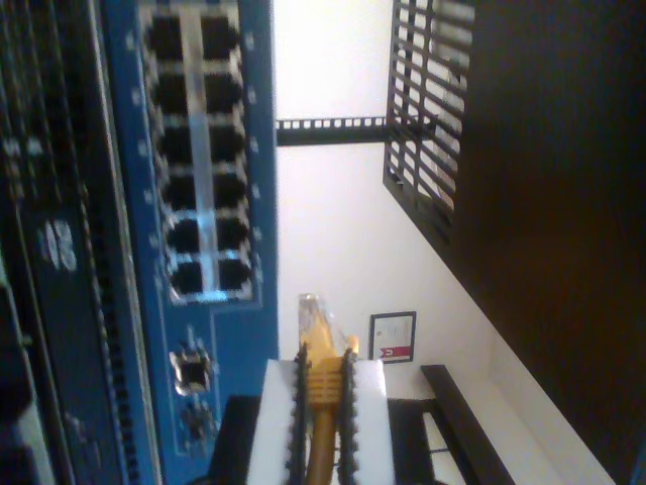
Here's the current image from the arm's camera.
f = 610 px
camera depth of the blue switch seen at (237, 334) ... 0.7 ft
camera depth of point (388, 284) ... 12.4 ft
camera depth of point (109, 26) ... 0.5 ft
camera depth of point (334, 93) ... 8.4 ft
camera depth of point (402, 234) ... 11.8 ft
camera depth of point (268, 107) ... 0.6 ft
